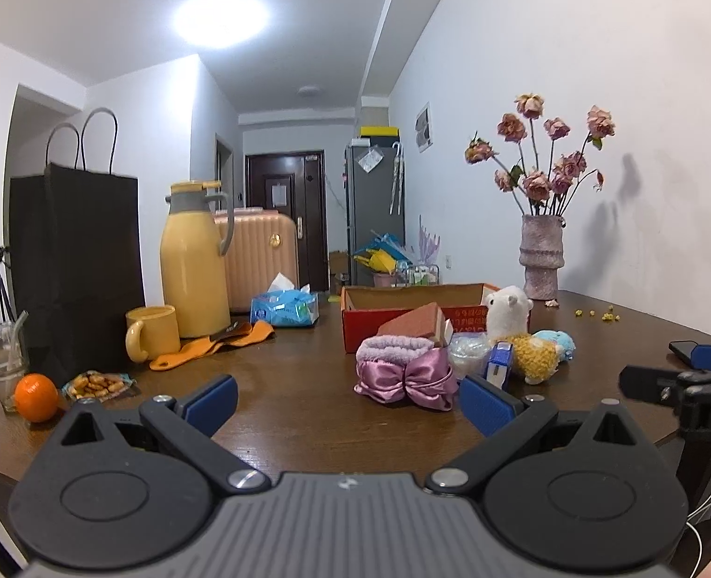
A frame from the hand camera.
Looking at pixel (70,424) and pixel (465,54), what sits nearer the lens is pixel (70,424).
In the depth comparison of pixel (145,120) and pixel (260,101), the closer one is pixel (145,120).
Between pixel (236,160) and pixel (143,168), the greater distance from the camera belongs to pixel (236,160).
